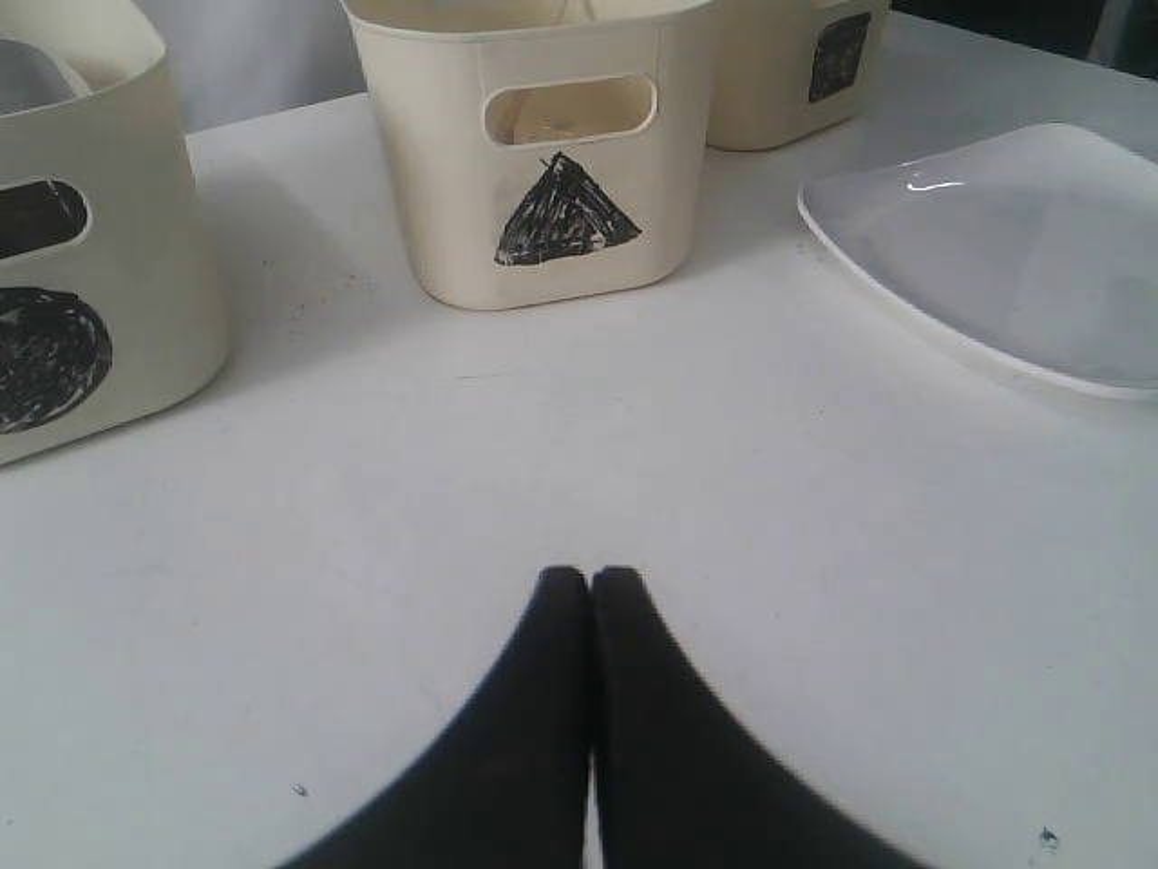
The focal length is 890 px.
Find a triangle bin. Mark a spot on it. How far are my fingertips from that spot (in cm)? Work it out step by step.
Where the fingertips would meet: pixel (587, 631), depth ≈ 12.0 cm
Triangle bin: pixel (545, 201), depth ≈ 42.9 cm
Forward = object depth - fingertip depth = 42.9 - 12.0 = 30.9 cm
Right of the fingertips ≈ -1.6 cm
Down from the fingertips ≈ -12.4 cm
Distance = sqrt(forward^2 + right^2 + down^2) = sqrt(30.9^2 + (-1.6)^2 + (-12.4)^2) = 33.3 cm
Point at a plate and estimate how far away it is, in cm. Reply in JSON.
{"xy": [1014, 254], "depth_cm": 50.2}
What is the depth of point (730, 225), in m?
0.550
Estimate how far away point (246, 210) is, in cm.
58.2
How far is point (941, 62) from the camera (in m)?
0.789
